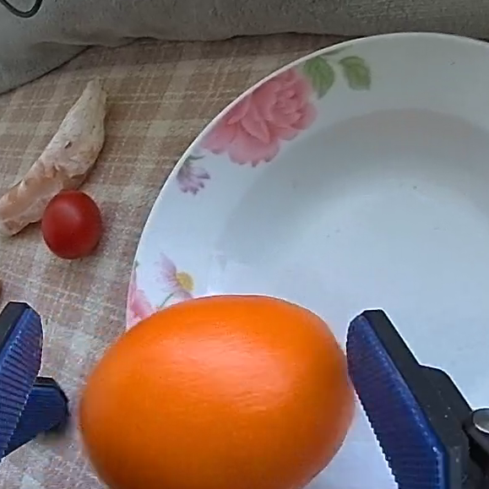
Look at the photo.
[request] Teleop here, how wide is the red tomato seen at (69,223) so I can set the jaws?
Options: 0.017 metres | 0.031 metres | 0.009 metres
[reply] 0.031 metres
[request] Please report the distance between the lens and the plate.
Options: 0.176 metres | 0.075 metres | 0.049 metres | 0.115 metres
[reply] 0.176 metres
